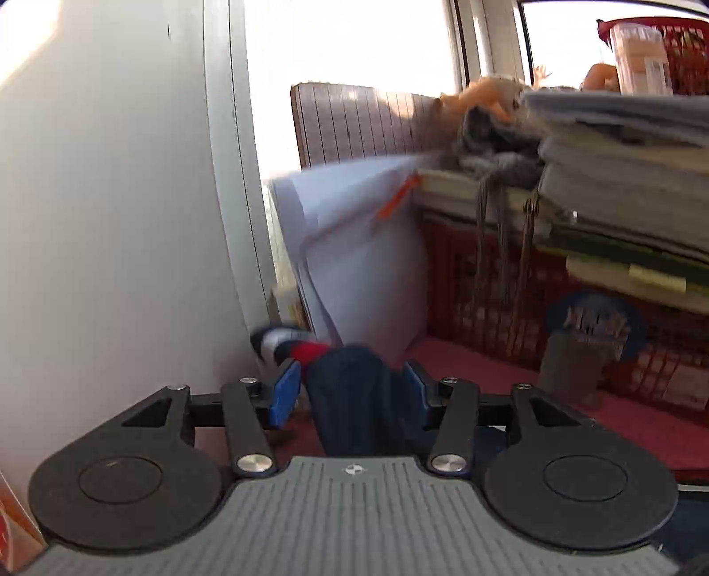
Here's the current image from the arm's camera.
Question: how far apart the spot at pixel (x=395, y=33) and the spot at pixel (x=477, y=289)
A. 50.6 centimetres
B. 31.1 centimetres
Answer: B

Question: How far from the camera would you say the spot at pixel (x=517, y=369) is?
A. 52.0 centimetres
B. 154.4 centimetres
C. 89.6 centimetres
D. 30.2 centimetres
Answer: D

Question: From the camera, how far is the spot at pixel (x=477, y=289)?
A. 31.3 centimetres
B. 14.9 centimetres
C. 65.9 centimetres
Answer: A

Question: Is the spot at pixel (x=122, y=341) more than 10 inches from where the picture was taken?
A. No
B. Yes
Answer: A

